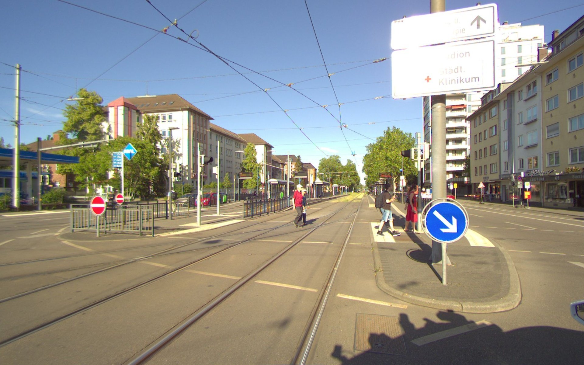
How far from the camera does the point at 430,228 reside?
15.5 ft

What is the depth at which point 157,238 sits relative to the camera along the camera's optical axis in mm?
9302

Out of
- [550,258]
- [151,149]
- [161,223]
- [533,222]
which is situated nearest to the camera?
[550,258]

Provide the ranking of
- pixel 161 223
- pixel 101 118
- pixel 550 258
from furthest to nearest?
pixel 101 118 → pixel 161 223 → pixel 550 258

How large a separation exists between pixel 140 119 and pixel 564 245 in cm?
6759

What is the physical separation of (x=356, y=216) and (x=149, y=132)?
4971 centimetres

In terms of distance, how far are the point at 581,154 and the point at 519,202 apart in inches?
272

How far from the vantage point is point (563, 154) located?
2899 cm

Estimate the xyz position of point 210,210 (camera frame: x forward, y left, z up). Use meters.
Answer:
(20.42, 5.72, -1.71)

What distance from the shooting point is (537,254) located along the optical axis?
6.70 meters

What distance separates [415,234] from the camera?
9.46 m

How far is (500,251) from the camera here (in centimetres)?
656

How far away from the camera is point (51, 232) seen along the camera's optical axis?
1028 centimetres

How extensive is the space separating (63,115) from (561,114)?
73322mm

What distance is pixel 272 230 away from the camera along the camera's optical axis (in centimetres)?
1081

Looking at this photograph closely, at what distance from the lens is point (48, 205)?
1115 inches

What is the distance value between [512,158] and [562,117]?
1046 centimetres

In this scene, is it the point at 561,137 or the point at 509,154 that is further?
the point at 509,154

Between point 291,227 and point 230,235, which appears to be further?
point 291,227

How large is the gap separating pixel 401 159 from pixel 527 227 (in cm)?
1761

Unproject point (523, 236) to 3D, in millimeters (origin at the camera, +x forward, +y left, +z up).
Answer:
(9193, -7026, -1534)

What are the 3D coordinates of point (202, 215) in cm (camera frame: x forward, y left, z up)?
(1620, 499, -162)

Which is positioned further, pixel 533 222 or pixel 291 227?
pixel 533 222
